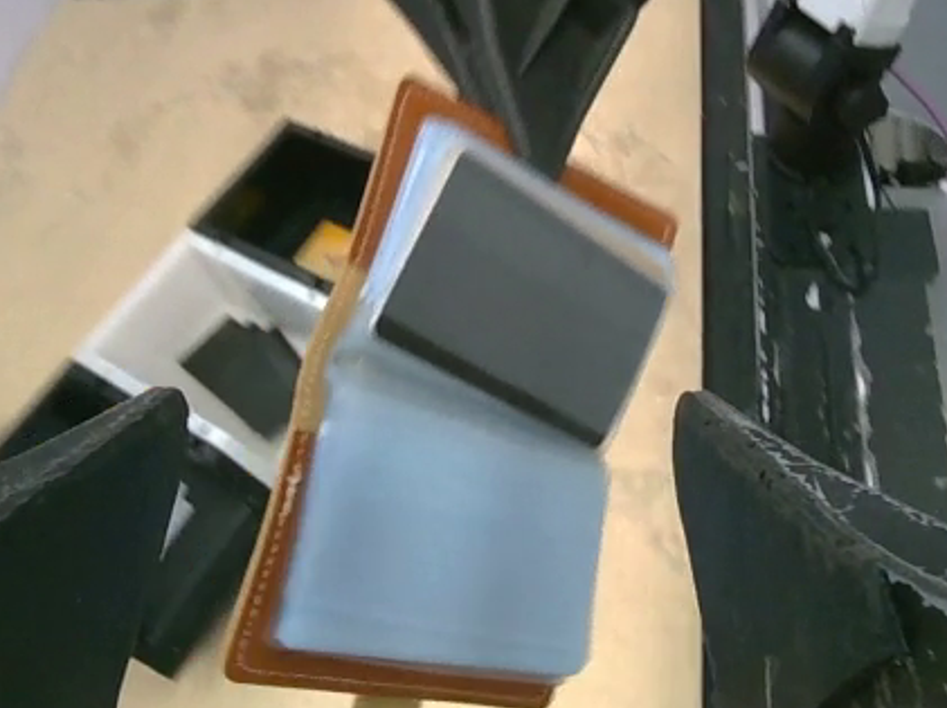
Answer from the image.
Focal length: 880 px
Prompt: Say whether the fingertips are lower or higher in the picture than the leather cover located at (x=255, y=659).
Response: higher

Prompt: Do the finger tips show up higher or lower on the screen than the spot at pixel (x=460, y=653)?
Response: higher

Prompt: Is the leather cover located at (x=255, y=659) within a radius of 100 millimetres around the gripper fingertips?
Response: yes

